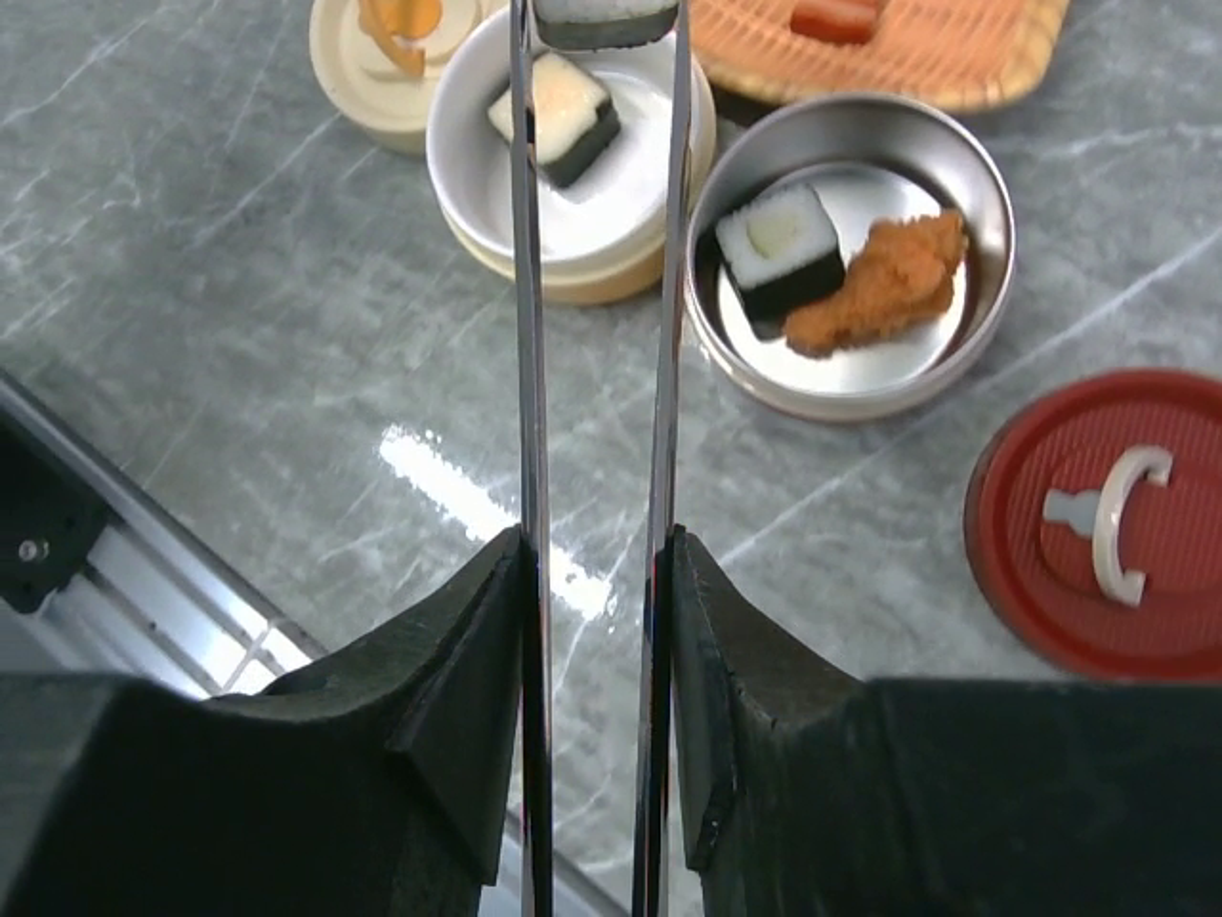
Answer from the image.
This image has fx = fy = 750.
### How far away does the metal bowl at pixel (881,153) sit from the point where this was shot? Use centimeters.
Its depth is about 29.0 centimeters.

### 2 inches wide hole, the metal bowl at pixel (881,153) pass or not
No.

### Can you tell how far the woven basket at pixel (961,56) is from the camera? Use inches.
11.1 inches, roughly.

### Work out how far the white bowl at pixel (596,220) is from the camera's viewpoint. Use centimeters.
The depth is 32.0 centimeters.

